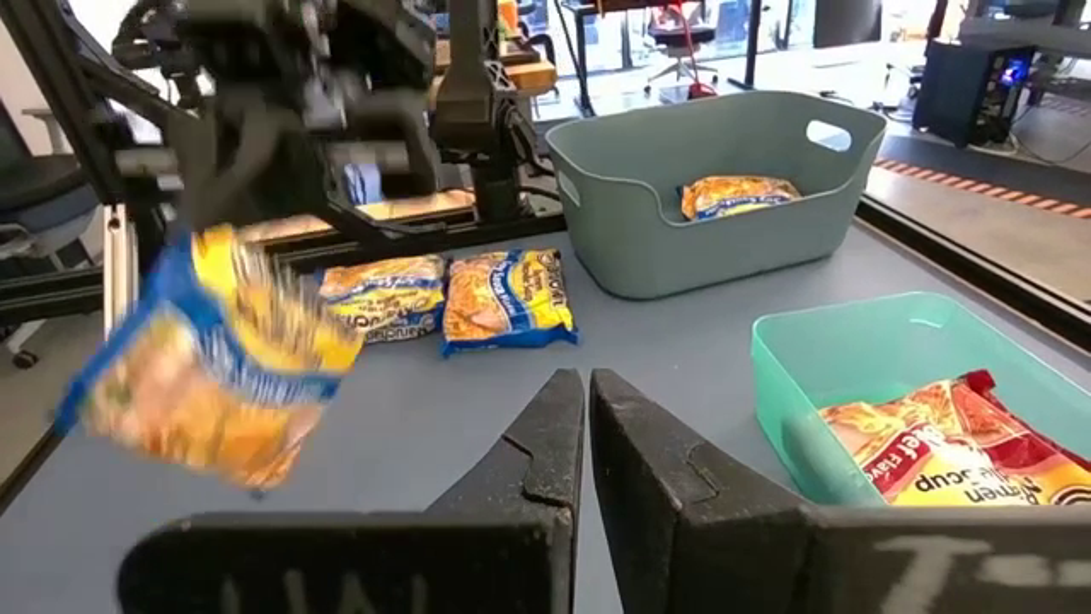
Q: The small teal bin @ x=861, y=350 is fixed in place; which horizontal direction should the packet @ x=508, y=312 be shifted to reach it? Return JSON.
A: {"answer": "right"}
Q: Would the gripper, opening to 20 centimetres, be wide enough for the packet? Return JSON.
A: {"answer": true}
